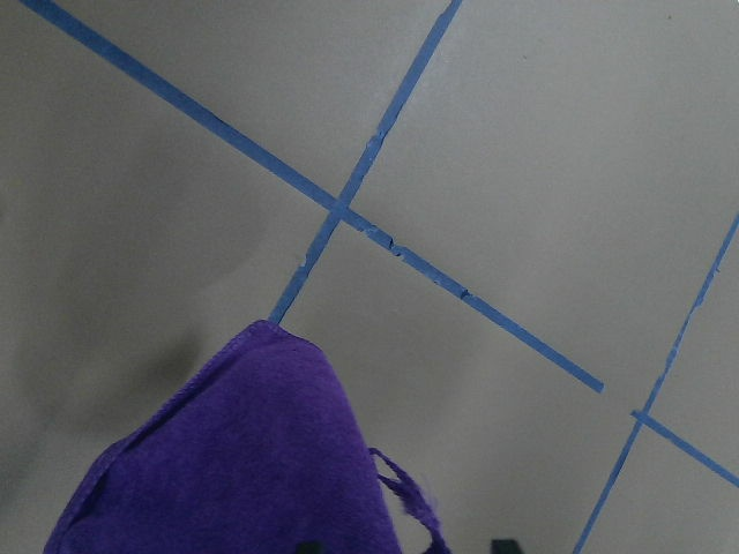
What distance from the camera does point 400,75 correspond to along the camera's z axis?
0.381m

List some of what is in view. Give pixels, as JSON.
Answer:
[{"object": "towel", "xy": [231, 462]}]

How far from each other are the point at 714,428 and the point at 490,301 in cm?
37.2

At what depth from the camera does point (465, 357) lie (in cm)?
44.2

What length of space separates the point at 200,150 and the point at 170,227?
0.051 meters

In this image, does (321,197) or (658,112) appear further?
(658,112)

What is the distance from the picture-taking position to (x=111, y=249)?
316 mm

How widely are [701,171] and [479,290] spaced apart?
0.952 ft

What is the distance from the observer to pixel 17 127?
11.33 inches

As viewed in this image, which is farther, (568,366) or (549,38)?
(568,366)

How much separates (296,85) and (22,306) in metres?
0.210

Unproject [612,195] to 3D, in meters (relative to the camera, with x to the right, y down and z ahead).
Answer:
(0.221, -0.077, 0.491)

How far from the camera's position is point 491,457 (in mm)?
470

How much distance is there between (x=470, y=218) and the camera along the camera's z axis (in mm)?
425

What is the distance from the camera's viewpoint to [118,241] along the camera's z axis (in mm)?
317

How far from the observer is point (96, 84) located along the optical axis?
301 millimetres

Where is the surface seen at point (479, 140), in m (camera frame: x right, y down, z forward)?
(0.085, -0.109, 0.418)

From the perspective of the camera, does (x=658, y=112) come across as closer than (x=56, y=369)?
No
